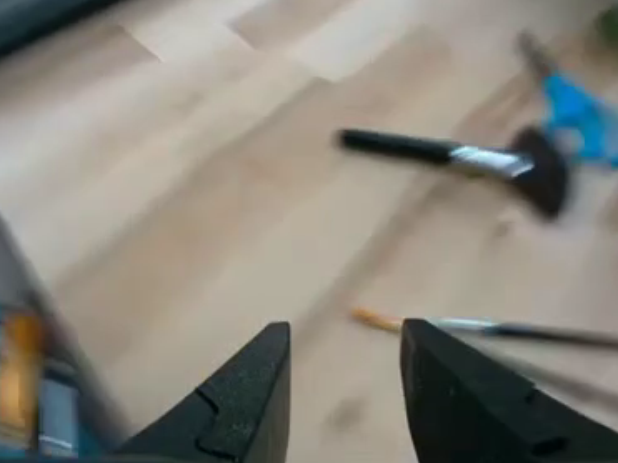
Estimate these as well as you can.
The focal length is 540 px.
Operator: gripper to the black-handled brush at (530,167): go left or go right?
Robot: I'm going with right.
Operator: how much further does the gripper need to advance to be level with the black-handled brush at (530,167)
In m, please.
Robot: It's 0.231m.
